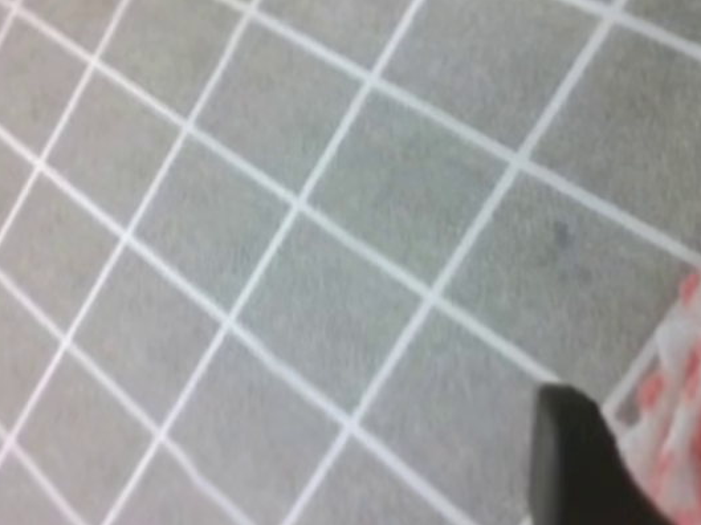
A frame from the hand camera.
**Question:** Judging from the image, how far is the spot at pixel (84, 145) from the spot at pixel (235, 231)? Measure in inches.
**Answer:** approx. 2.6 inches

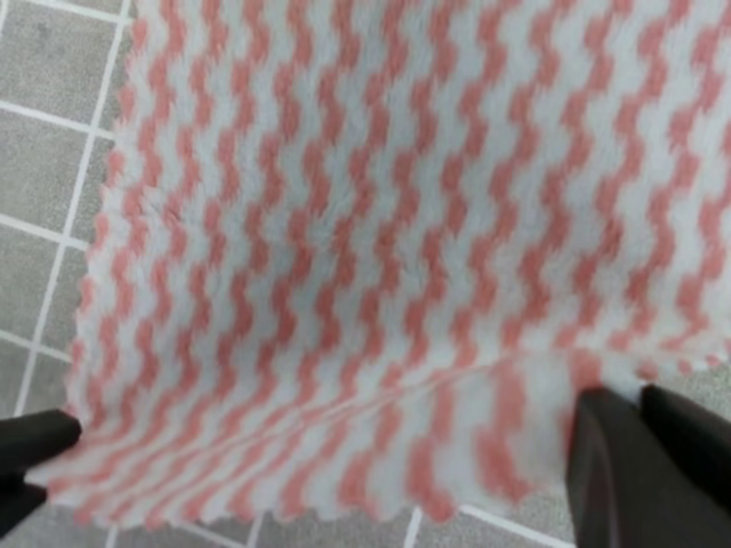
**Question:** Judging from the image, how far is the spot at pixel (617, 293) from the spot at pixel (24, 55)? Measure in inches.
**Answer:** approx. 8.1 inches

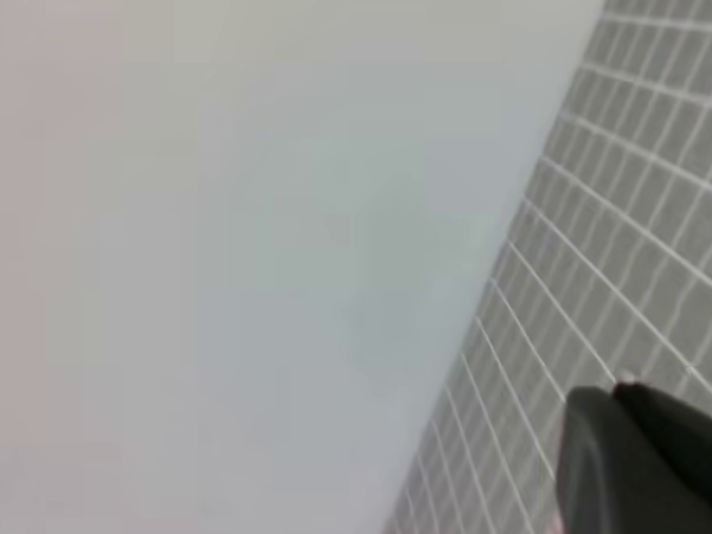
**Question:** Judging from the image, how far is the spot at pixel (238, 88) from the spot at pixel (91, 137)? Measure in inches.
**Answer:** approx. 4.3 inches

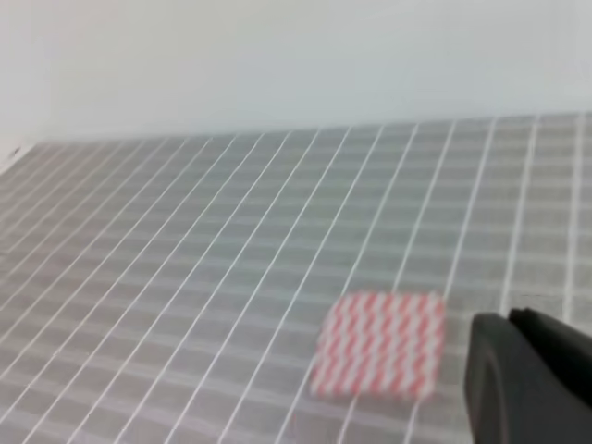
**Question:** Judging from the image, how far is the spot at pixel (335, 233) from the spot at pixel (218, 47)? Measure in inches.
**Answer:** approx. 13.4 inches

